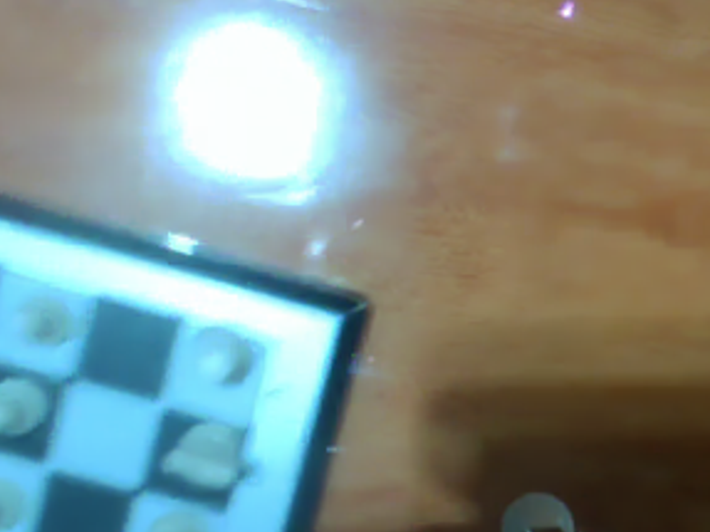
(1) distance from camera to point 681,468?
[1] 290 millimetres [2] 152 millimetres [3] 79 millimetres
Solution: [1]
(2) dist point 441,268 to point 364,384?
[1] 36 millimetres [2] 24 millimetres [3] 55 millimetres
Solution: [1]
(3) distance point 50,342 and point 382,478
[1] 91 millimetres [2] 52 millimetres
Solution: [1]
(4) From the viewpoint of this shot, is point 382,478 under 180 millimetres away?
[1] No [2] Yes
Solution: [1]
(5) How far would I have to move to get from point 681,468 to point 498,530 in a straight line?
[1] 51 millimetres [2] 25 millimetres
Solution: [1]
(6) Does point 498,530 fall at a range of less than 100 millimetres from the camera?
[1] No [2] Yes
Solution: [1]
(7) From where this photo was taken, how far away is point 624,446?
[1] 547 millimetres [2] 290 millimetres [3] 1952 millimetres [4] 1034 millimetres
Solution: [2]
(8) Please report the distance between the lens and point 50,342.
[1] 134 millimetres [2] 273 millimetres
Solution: [2]
